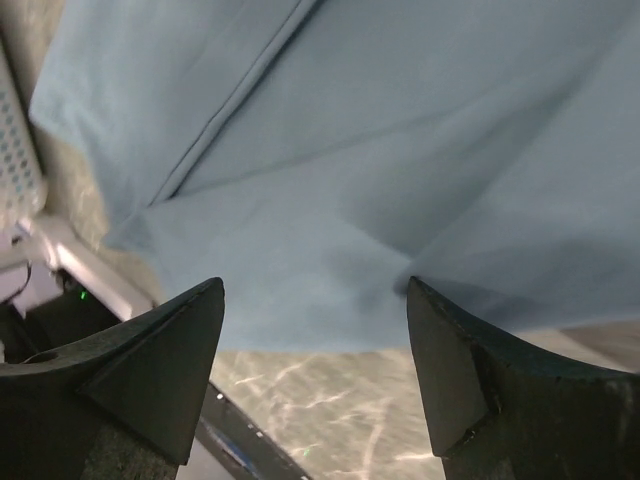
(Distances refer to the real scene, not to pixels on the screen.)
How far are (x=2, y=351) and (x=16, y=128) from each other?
0.687 feet

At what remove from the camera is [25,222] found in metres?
0.435

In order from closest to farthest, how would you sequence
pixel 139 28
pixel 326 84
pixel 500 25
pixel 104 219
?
pixel 500 25 < pixel 326 84 < pixel 139 28 < pixel 104 219

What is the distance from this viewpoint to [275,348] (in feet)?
0.869

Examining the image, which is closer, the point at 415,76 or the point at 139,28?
the point at 415,76

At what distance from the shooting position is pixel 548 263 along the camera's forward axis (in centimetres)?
13.3

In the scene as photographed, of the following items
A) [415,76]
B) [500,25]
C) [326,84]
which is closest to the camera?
[500,25]

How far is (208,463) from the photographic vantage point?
0.458 meters

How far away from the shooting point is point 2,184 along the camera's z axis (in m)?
0.385

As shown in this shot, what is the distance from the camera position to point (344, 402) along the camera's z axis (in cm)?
24.3

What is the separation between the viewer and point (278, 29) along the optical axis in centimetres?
16.3

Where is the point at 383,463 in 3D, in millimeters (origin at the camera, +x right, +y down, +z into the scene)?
(35, 141, 244)

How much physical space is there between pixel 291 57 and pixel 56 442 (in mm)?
152

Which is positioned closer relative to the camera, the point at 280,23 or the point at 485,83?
the point at 485,83

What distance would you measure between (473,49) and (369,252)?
0.302 ft

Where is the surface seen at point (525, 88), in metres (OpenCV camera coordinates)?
(0.059, -0.045, 0.117)

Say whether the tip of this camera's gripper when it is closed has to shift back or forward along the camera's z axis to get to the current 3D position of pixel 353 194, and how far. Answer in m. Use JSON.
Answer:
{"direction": "forward", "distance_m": 0.024}

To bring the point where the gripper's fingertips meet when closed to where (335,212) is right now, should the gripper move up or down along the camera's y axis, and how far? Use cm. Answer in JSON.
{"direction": "up", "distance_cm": 3.0}

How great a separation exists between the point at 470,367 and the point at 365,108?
10.7 centimetres

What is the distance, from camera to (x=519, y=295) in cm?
14.3

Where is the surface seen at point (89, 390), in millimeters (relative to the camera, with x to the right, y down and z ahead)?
(-41, 26, 66)

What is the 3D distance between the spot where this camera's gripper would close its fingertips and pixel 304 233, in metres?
0.057

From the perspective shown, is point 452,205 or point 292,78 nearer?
point 452,205

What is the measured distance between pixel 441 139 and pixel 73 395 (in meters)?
0.127

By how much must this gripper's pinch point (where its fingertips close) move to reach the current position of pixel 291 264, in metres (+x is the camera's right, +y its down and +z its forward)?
(-0.015, -0.004, 0.069)

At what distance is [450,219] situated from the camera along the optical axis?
150 millimetres

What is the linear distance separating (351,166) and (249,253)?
10.1 cm
